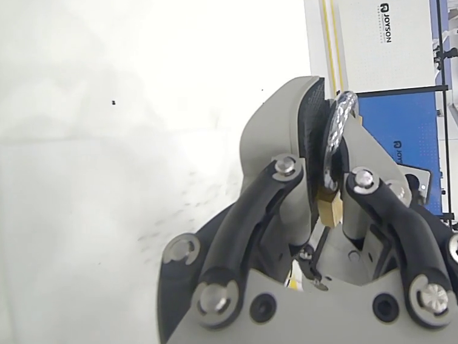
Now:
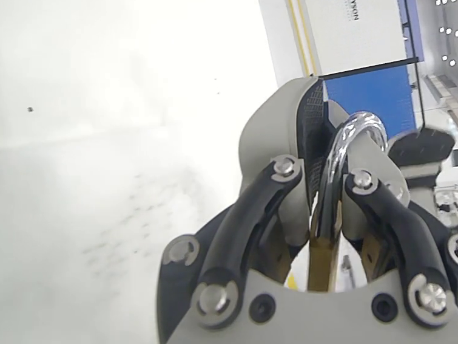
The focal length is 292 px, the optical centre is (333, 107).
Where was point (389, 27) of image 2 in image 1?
[420, 52]
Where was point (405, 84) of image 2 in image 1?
[431, 111]
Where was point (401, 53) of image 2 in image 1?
[430, 80]
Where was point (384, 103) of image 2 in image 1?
[407, 127]
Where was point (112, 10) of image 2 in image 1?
[188, 18]
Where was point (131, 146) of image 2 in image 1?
[189, 145]
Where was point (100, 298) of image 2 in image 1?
[145, 286]
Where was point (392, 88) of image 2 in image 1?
[417, 113]
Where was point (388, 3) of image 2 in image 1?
[422, 29]
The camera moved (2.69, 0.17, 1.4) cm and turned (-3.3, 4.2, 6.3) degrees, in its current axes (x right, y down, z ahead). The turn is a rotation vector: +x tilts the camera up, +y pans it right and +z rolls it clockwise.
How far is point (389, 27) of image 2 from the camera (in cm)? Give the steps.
Match in image 1: (420, 52)
Lens distortion: small
With the camera's turn undone = (420, 52) rotated by (3.3, -4.2, -6.3) degrees = (391, 28)
Disparity in x = 391 - 389 = 2 px, too small to triangulate
Depth ≈ 308.1 cm
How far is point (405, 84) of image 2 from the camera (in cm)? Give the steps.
Match in image 1: (431, 111)
Lens distortion: small
With the camera's turn undone = (431, 111) rotated by (3.3, -4.2, -6.3) degrees = (407, 85)
Disparity in x = 407 - 405 = 2 px, too small to triangulate
Depth ≈ 325.3 cm
